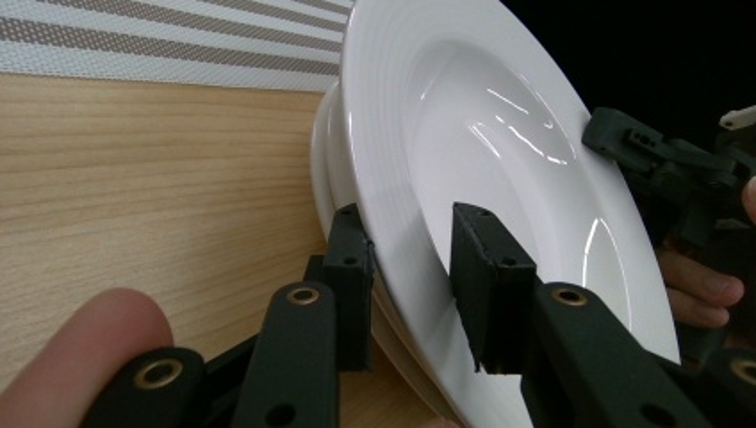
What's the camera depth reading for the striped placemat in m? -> 0.236 m.
